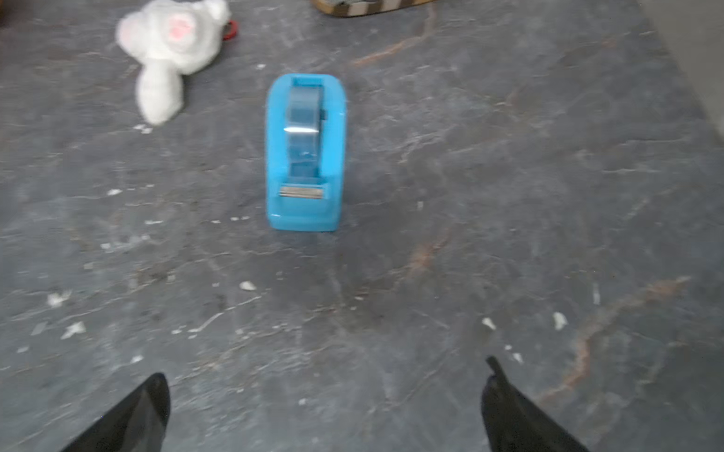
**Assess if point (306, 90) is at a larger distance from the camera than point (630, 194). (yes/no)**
No.

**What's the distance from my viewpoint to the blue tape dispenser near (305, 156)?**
198 mm.

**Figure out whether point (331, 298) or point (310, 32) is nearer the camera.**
Point (331, 298).

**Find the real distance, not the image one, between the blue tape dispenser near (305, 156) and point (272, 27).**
155 mm.

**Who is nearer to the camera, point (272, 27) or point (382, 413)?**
Point (382, 413).

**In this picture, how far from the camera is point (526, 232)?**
241 mm.

